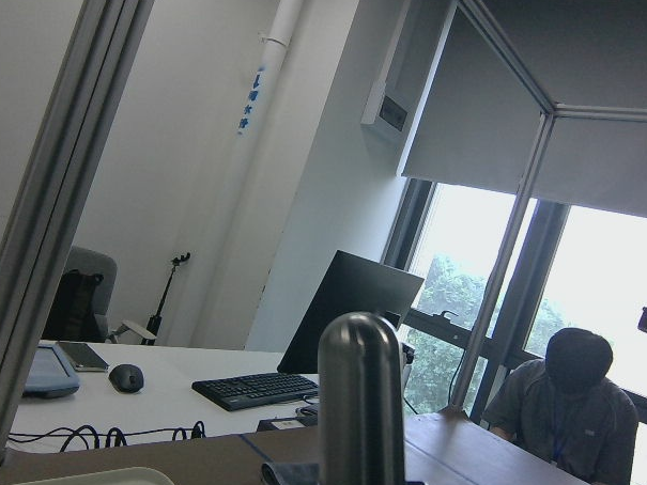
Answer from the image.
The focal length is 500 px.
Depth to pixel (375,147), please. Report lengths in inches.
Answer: 115.0 in
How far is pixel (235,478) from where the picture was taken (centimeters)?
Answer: 71.1 cm
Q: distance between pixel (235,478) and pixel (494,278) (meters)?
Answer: 0.977 m
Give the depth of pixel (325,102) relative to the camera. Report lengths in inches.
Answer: 99.1 in
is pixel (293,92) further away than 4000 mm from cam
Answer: no
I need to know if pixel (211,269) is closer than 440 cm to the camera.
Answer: yes
